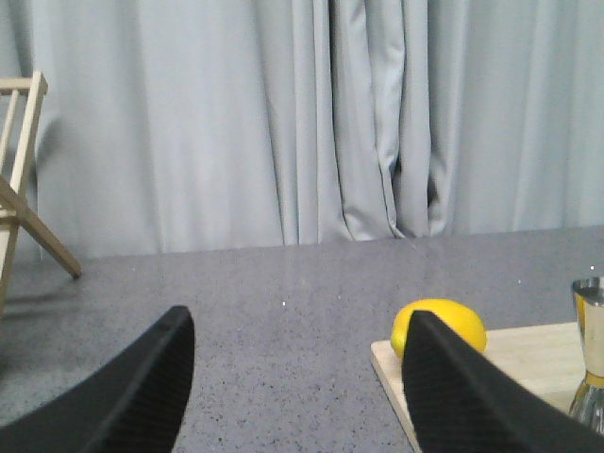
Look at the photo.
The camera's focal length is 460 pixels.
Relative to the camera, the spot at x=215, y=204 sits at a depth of 74 centimetres.
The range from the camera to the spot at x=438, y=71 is 74 centimetres.
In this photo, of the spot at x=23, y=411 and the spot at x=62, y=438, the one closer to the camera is the spot at x=62, y=438.
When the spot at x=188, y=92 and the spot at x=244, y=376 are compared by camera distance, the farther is the spot at x=188, y=92.
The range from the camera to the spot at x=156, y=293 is 61 centimetres.
